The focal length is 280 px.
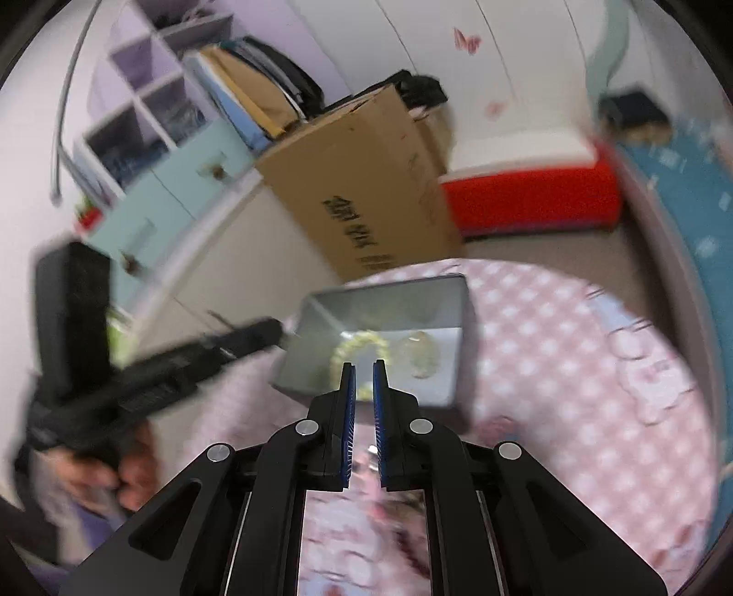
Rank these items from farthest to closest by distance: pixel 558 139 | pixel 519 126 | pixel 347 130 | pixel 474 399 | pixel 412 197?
pixel 519 126 → pixel 558 139 → pixel 412 197 → pixel 347 130 → pixel 474 399

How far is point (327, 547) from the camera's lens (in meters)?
0.16

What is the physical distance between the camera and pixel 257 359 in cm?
35.6

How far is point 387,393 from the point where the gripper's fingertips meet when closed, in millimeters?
37

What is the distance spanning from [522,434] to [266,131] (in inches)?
44.05

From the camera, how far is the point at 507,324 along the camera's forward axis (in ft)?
0.71

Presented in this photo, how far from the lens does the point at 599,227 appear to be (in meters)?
0.93

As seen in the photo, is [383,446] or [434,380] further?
[434,380]

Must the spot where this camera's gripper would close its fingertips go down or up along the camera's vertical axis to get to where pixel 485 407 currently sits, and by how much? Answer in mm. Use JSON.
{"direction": "down", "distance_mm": 39}

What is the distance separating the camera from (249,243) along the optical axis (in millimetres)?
866

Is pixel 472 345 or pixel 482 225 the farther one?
pixel 482 225

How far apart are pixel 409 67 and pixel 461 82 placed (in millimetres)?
245

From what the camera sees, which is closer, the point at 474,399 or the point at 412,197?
the point at 474,399

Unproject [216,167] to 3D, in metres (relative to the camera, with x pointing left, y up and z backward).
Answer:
(0.505, 0.478, -0.808)

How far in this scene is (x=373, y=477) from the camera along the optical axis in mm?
191

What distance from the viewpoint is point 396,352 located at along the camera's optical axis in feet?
0.82

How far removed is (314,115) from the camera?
1089 mm

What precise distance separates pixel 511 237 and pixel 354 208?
0.79 metres

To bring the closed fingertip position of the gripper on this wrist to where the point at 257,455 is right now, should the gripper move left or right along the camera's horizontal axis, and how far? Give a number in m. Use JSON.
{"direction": "left", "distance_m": 0.031}

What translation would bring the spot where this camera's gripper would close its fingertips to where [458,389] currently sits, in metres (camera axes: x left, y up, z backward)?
(-0.051, -0.009, -0.011)

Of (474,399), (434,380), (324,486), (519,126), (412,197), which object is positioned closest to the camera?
(324,486)

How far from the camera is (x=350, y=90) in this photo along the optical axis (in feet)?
3.65

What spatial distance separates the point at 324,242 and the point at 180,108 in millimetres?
820

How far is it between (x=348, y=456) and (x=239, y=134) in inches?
45.11

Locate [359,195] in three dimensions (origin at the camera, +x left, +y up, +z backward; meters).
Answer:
(0.004, 0.331, -0.814)

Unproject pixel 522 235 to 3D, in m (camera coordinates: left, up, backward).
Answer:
(-0.756, 0.328, -1.152)

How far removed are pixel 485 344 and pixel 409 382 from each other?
7.1 centimetres
